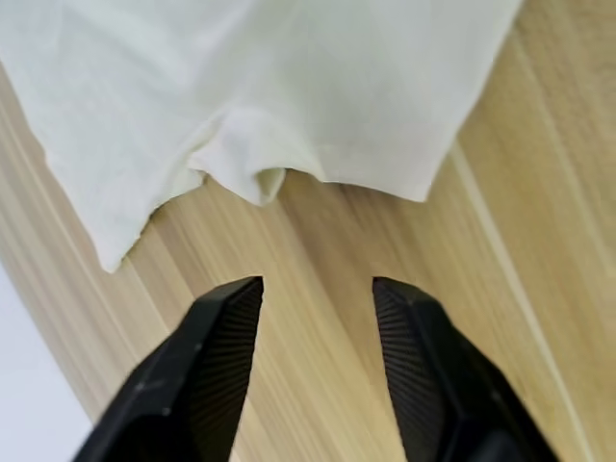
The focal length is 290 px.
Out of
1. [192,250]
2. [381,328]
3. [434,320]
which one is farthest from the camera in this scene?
[192,250]

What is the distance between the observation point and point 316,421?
8.26 inches

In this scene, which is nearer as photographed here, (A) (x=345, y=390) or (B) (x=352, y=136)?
(B) (x=352, y=136)

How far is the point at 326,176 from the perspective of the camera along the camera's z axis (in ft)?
0.45

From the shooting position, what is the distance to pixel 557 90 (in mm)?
92

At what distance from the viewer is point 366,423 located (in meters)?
0.18

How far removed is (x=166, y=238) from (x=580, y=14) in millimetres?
255

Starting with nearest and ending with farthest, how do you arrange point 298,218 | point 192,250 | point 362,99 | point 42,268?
point 362,99, point 298,218, point 192,250, point 42,268

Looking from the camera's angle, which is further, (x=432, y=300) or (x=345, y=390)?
(x=345, y=390)

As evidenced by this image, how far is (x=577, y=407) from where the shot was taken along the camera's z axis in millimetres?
118

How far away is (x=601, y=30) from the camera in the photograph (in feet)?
0.27

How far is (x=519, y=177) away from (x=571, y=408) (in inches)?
3.88

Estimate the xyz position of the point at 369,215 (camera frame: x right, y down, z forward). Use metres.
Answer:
(0.026, -0.017, 0.135)

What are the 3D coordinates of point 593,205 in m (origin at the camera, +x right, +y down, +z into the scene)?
(0.094, -0.015, 0.097)

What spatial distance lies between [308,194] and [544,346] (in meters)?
0.12

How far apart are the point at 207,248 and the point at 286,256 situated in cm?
7.2

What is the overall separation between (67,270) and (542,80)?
479 millimetres

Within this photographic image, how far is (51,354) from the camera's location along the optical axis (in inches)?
18.87

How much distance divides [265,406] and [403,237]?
0.18 m

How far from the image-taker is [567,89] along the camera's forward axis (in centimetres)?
9.0

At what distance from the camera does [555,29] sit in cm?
8.7

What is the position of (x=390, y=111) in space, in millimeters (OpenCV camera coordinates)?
(30, -55, 115)

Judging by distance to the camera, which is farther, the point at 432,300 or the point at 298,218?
the point at 298,218
